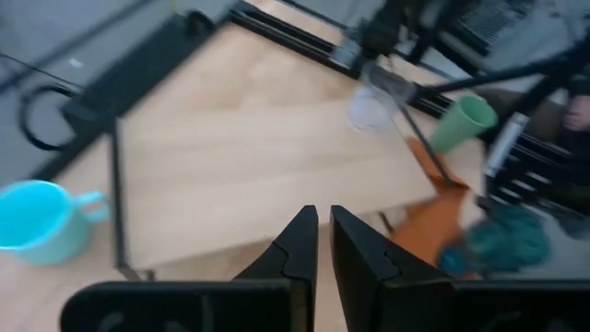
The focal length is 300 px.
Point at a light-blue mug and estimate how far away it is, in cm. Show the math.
Pixel: (46, 222)
Edge pixels: (54, 183), (54, 263)
Apparent size = 263 - 183 = 80 px
Real size ≈ 10.4 cm
Distance from the camera = focal length · real size / apparent size = 300 · 10.4 / 80 = 39.0 cm
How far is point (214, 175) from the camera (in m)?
0.362
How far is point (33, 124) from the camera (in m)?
1.334
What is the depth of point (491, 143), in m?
0.738
